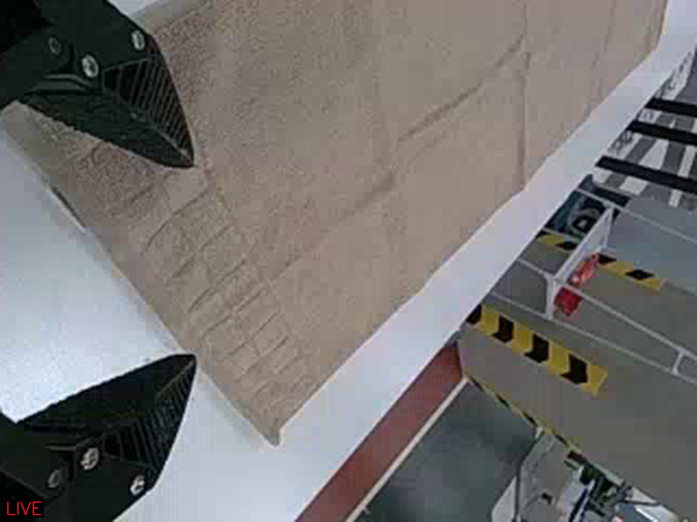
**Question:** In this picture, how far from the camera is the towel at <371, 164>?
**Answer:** 0.38 m

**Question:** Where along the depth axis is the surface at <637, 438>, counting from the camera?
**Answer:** 2.02 m

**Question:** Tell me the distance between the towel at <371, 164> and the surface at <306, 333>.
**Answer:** 0.15 m

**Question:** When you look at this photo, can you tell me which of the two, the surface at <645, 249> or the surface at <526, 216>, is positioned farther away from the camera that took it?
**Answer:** The surface at <645, 249>

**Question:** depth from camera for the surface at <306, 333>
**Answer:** 0.41 m

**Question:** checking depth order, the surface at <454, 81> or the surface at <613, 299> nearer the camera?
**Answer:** The surface at <454, 81>

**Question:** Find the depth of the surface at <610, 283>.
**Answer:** 2.29 m

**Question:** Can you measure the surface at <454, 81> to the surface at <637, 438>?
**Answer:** 2.22 m

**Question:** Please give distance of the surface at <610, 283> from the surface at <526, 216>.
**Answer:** 1.98 m

